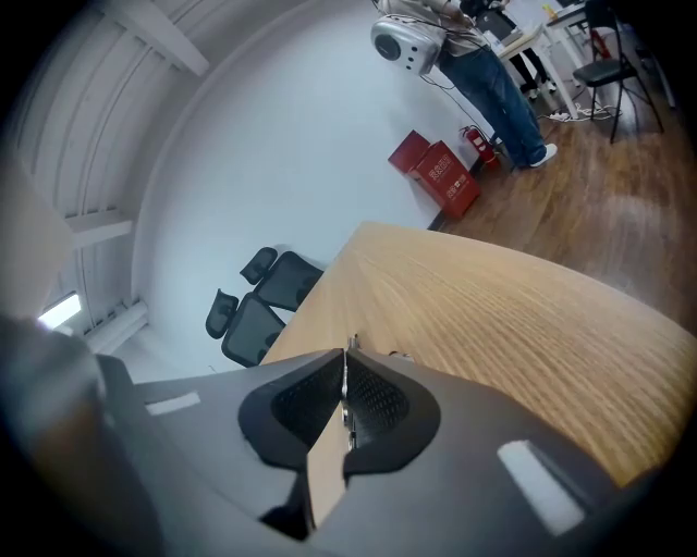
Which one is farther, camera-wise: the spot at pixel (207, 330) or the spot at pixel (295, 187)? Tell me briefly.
The spot at pixel (295, 187) sits farther back.
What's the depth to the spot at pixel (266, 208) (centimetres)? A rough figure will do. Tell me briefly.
Close to 97cm.
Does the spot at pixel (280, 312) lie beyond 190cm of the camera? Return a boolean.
false
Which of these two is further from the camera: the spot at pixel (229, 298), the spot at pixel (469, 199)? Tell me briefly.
The spot at pixel (469, 199) lies farther out.
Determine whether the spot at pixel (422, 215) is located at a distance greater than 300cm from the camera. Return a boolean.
false
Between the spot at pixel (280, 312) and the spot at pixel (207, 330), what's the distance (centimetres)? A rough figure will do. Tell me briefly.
Around 45cm, point to point.
